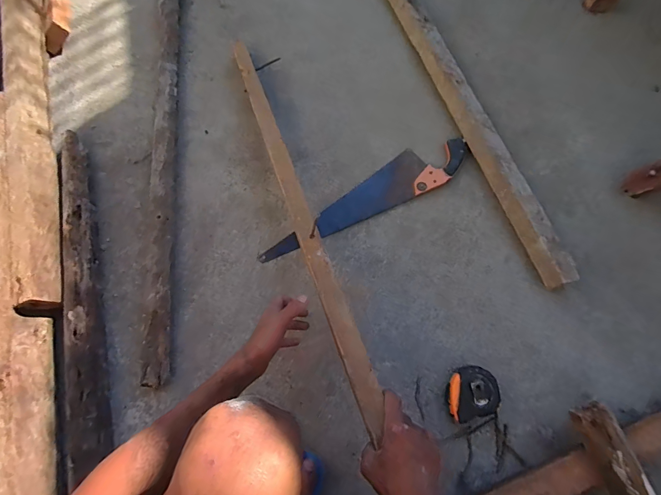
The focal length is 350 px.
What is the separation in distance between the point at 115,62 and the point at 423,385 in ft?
3.42

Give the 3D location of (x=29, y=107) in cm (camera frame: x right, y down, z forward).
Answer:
(-62.2, -28.9, 71.6)

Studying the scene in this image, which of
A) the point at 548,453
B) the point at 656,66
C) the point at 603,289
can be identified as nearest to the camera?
the point at 548,453

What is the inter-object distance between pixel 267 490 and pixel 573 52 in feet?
3.74

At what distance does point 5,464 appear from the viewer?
51.0 cm

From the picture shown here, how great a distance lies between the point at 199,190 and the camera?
2.431 feet

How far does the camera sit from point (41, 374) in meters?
0.58

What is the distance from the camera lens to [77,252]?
0.66 metres

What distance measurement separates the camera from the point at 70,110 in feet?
2.74

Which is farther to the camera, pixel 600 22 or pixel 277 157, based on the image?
pixel 600 22

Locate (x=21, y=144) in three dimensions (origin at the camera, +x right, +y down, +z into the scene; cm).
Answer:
(-61.2, -20.5, 68.6)

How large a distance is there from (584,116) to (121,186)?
3.494 feet

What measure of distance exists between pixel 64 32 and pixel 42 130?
35.5 centimetres

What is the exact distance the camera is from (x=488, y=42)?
88.8 centimetres

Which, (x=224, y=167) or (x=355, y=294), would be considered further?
(x=224, y=167)

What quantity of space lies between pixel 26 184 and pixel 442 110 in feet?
2.85

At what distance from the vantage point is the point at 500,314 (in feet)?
2.12

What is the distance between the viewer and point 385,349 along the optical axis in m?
0.63

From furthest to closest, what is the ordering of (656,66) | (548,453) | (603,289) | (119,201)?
(656,66)
(119,201)
(603,289)
(548,453)

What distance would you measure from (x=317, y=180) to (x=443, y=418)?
1.687 ft

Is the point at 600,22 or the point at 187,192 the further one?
the point at 600,22

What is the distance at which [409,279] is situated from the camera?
26.71 inches

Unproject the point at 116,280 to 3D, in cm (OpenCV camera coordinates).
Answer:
(-42.7, 6.6, 68.9)
